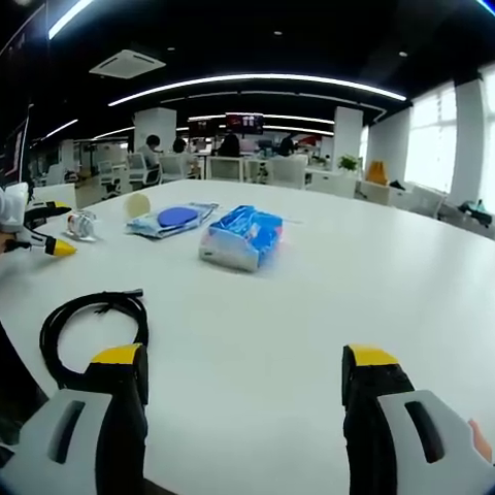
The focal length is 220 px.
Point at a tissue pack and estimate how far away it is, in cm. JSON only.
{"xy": [242, 236], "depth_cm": 32.2}
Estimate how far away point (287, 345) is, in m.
0.194
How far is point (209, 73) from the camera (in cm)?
312.6
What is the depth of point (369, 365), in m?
0.075
